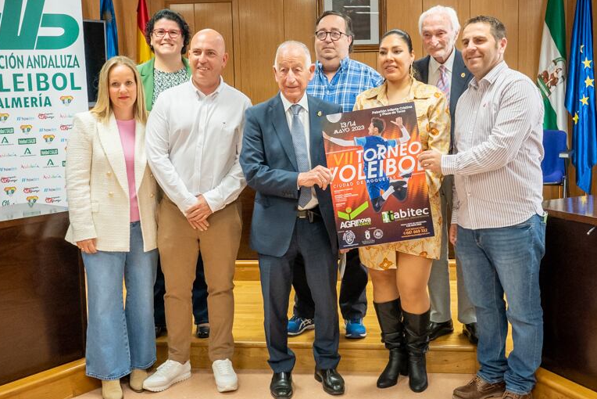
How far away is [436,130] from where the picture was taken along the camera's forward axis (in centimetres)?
259

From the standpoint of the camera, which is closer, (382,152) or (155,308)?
(382,152)

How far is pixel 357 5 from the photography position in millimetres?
6651

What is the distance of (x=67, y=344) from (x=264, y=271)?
105 centimetres

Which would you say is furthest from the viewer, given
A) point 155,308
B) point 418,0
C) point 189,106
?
point 418,0

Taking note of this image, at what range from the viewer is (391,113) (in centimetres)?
247

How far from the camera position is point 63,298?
305 centimetres

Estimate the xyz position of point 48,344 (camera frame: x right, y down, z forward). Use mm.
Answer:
(-1149, 667, 3013)

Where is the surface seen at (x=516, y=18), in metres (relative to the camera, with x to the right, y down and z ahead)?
(2.26, -1.88, 6.36)

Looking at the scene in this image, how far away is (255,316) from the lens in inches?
144

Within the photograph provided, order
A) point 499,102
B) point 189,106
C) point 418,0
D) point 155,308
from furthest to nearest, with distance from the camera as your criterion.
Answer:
point 418,0, point 155,308, point 189,106, point 499,102

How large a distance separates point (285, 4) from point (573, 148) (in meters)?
3.36

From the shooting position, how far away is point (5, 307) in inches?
111

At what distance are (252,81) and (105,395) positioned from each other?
469 centimetres

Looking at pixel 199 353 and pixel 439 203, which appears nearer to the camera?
pixel 439 203

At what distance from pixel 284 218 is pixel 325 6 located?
4.57 metres

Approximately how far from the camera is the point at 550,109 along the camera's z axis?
603 centimetres

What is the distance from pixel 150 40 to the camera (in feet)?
10.4

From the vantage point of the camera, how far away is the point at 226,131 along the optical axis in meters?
2.84

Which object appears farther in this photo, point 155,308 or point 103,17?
point 103,17

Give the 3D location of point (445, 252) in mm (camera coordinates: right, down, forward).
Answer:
(701, 251, 2991)

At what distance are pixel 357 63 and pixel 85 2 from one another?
451 centimetres

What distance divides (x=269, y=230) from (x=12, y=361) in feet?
4.18
